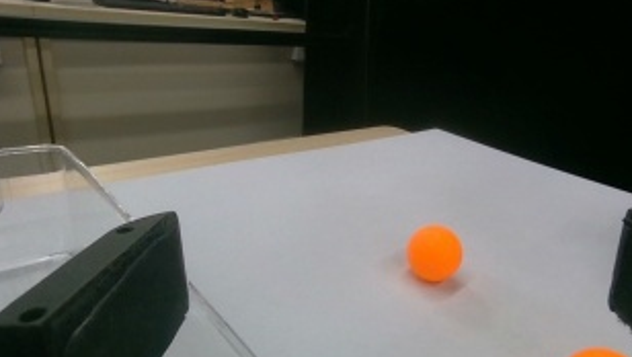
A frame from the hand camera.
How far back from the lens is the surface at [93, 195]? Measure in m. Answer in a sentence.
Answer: I'd estimate 0.245 m.
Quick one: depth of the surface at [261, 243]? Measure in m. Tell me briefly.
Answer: Somewhere near 0.350 m.
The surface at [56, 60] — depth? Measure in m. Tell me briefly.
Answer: 1.382 m.
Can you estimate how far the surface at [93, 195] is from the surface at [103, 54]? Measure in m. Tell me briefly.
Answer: 1.379 m
